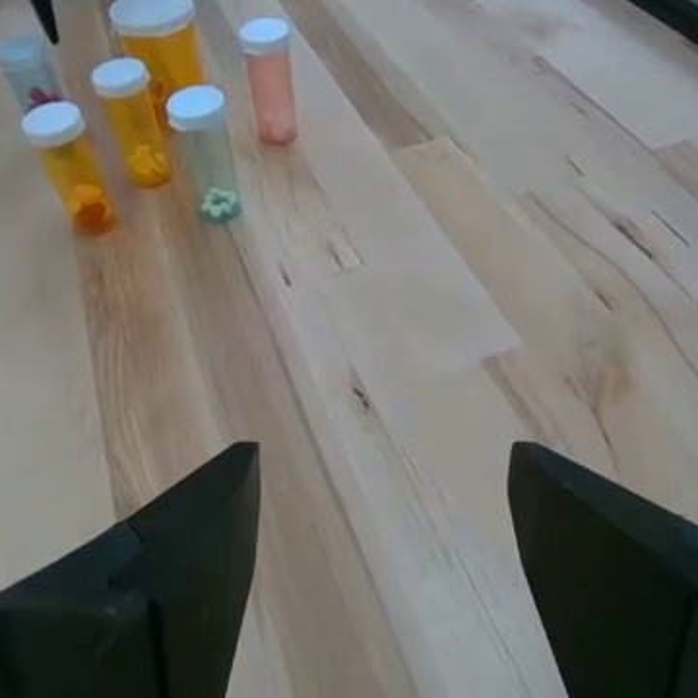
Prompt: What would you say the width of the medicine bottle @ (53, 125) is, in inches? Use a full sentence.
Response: The width across the medicine bottle @ (53, 125) works out to 0.9 inches.

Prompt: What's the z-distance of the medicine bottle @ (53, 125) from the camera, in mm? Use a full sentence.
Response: The medicine bottle @ (53, 125) sits 282 millimeters from the camera.

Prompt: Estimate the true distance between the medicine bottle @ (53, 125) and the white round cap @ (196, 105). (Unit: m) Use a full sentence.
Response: The Euclidean distance from the medicine bottle @ (53, 125) to the white round cap @ (196, 105) measures 0.065 meters.

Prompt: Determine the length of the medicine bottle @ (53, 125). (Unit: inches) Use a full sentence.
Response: The real-world length of the medicine bottle @ (53, 125) comes to approximately 2.5 inches.

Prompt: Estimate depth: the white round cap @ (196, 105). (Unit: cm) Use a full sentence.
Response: The distance between the lens and the white round cap @ (196, 105) is 28.3 centimeters.

